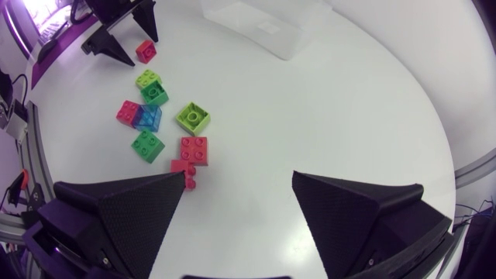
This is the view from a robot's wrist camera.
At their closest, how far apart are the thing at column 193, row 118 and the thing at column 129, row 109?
6.1 cm
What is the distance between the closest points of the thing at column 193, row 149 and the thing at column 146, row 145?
2.6 cm
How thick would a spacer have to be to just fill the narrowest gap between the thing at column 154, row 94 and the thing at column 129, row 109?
1.1 cm
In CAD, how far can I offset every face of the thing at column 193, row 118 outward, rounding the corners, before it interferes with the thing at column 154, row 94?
3.8 cm
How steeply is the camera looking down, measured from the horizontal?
68°
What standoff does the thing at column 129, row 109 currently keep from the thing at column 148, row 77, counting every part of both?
2.6 cm
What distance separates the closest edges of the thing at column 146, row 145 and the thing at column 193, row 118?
3.3 cm
